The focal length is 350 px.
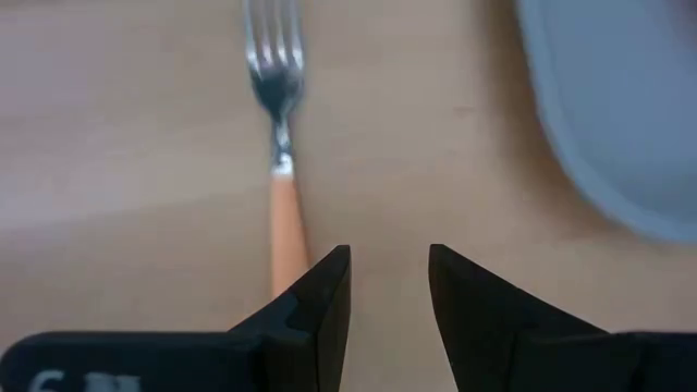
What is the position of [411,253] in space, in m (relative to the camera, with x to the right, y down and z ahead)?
(0.028, 0.025, 0.168)

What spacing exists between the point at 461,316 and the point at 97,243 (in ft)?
0.544

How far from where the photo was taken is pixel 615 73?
176mm

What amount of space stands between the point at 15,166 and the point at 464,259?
20.0cm

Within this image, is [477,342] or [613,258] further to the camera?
[613,258]

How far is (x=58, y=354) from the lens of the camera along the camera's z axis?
0.118ft

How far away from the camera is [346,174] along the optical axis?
168mm

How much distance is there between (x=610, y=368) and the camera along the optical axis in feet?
0.128

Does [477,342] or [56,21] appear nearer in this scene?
[477,342]

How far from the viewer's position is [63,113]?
0.536 feet

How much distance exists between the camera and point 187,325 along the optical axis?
0.533 ft

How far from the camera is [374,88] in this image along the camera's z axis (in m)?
0.170

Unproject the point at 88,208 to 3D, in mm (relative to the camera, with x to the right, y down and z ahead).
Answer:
(-123, 4, 163)

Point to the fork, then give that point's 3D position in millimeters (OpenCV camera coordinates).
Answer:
(281,130), at (-33, -33, 166)

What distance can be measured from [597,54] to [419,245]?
0.432ft

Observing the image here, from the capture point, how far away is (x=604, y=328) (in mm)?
171

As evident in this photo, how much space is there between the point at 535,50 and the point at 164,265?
0.199 metres
